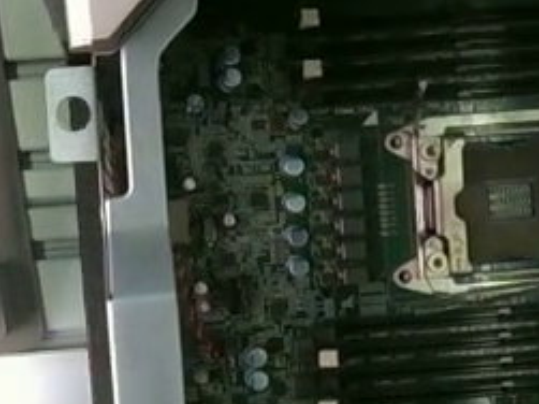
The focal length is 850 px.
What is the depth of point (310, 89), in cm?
35.0
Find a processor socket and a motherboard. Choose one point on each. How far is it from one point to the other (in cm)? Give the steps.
Processor socket: at (510, 183), depth ≈ 35.3 cm
Motherboard: at (505, 237), depth ≈ 35.3 cm
Gap in the image plane ≈ 2.3 cm
Depth gap = 35.3 - 35.3 = 0.0 cm
Distance = √(gap in the image plane² + depth gap²) = √(2.3² + 0.0²) = 2.3 cm
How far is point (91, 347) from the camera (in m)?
0.359
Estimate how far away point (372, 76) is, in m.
0.351
